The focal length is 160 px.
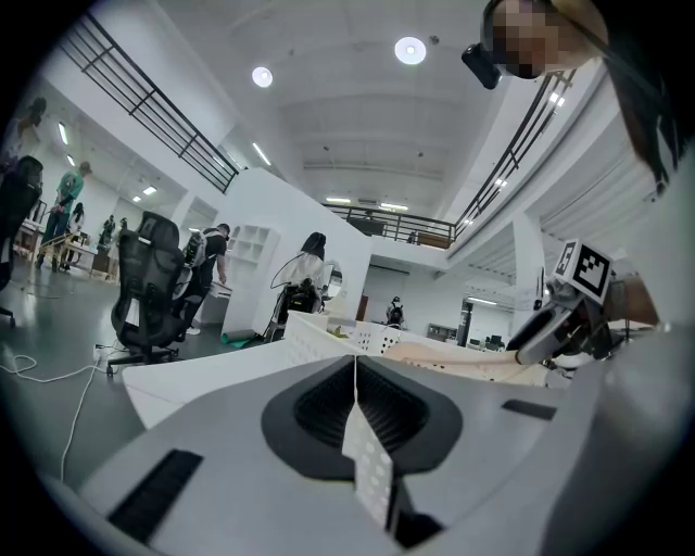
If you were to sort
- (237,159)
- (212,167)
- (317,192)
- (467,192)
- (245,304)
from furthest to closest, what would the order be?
(317,192) > (237,159) > (467,192) > (212,167) > (245,304)

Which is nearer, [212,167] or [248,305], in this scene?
[248,305]

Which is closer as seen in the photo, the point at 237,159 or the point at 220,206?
the point at 220,206

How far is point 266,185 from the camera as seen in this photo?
10.225 feet

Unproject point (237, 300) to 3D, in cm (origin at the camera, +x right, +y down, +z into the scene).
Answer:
(-165.6, 35.2, 213.4)

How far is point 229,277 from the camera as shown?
98.43 inches

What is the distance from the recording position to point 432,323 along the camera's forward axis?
4.534 meters

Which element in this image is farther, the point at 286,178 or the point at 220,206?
the point at 286,178

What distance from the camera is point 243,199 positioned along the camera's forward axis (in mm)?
3134

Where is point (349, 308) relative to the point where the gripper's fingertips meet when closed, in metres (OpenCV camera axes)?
(-0.010, 0.414, 2.212)

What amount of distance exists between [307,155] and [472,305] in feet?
30.445

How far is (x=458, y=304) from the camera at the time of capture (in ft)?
14.923

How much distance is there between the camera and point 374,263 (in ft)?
16.568

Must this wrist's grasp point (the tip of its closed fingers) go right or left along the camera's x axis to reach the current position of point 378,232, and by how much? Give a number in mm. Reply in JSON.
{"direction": "right", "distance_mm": 789}

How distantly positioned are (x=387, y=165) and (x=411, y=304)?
186.50 inches

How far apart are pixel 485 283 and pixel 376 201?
17.677 feet

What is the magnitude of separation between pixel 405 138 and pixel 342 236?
13.084ft

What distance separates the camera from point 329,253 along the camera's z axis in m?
2.563

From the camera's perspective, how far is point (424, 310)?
4.644m

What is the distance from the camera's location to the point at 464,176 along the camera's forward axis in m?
3.420

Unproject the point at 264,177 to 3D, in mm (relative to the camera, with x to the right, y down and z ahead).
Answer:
(-1961, -2294, 3199)

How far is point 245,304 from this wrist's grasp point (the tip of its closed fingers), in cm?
275.5

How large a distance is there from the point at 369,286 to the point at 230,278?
3.622 meters

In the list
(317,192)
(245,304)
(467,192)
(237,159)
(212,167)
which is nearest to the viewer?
(245,304)

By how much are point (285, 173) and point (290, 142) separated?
1153mm

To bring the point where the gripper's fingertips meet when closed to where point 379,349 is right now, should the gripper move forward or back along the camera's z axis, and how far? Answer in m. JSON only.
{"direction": "forward", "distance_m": 0.264}

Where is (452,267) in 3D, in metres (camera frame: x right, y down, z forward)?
(2.388, -0.206, 3.432)
